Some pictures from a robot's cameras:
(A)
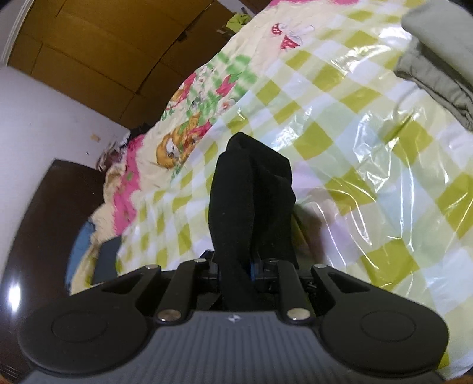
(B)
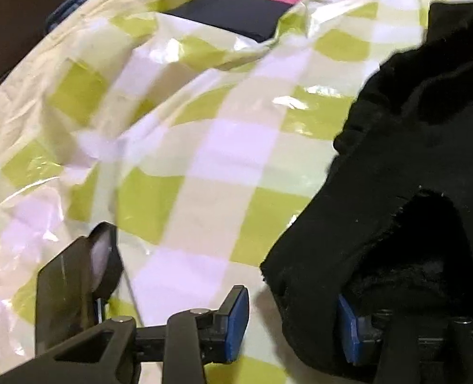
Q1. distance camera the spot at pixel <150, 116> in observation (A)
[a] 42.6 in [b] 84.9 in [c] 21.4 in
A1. b

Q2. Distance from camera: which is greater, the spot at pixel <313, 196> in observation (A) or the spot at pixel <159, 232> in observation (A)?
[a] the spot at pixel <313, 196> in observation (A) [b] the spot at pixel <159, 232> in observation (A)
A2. b

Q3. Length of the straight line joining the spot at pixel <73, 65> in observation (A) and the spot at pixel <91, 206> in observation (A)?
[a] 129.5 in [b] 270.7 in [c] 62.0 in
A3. c

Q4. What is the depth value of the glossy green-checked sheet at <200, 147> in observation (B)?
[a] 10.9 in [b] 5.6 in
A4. a

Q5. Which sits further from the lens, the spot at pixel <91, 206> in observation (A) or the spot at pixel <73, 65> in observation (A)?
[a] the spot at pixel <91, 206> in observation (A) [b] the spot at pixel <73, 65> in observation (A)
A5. b

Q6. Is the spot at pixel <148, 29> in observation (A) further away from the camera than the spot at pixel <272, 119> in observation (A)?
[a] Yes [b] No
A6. a

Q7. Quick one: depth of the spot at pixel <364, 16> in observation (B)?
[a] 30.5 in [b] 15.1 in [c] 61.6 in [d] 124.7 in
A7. b

